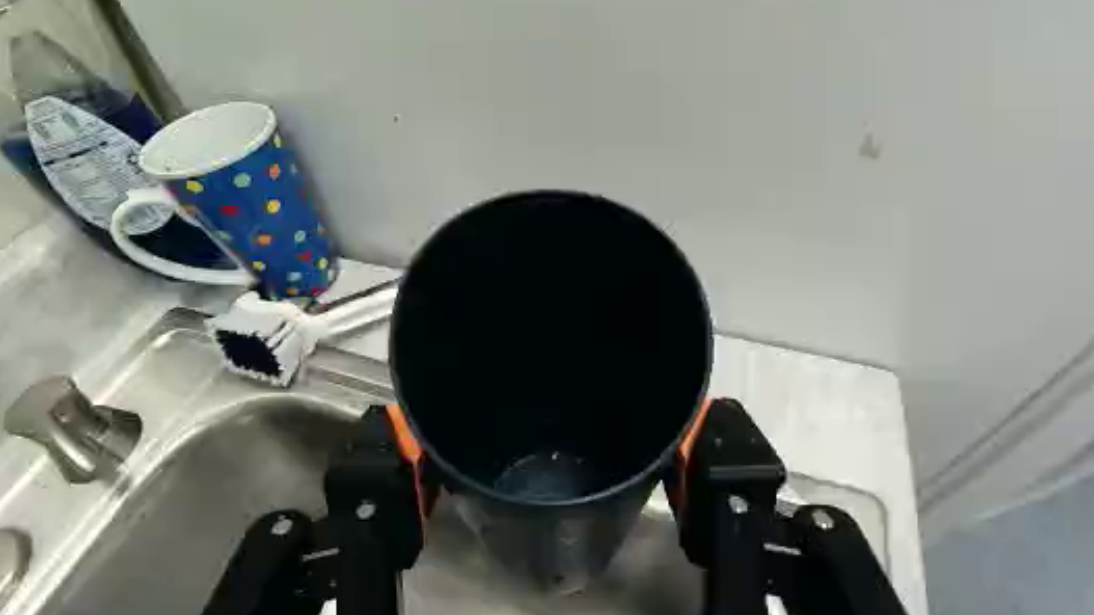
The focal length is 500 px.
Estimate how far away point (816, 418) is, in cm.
32.3
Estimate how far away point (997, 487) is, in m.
0.39
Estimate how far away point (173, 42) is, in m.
0.35
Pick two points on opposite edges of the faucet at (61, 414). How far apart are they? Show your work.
True size ≈ 7.2 cm
Edges: (30, 388), (120, 462)
Size in the image = √((120 − 30)² + (462 − 388)²) = 117 px
